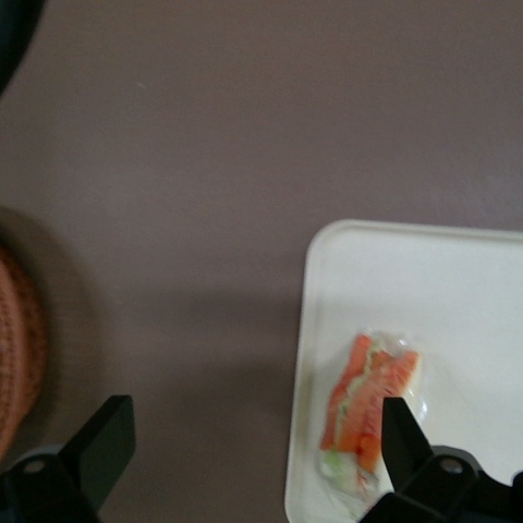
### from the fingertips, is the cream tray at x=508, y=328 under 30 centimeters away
Yes.

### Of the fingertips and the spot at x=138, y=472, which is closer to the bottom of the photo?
The spot at x=138, y=472.

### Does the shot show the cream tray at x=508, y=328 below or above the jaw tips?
Above.

